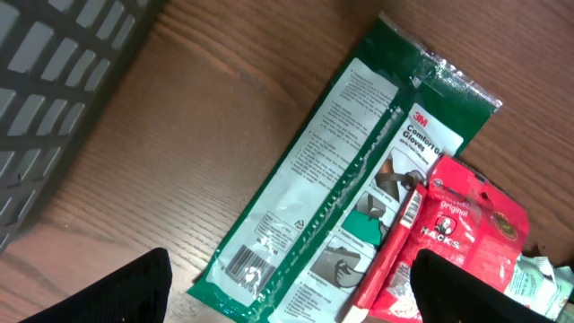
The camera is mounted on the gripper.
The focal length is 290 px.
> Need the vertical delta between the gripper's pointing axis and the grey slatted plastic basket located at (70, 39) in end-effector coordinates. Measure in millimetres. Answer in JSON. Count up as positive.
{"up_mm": 63}
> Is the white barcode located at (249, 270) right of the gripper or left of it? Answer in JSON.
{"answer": "left"}
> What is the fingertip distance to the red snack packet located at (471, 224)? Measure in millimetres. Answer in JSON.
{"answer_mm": 220}
